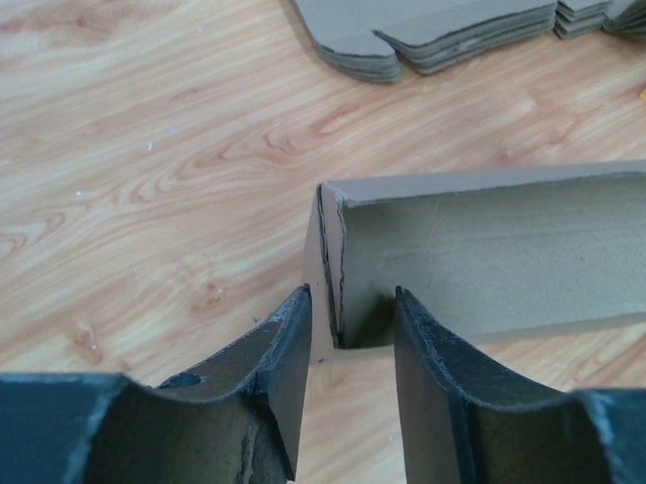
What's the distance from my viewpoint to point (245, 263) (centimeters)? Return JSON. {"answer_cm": 33.9}
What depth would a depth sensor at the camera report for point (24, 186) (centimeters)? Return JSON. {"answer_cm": 34.8}
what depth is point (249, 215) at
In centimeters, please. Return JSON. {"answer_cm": 35.2}
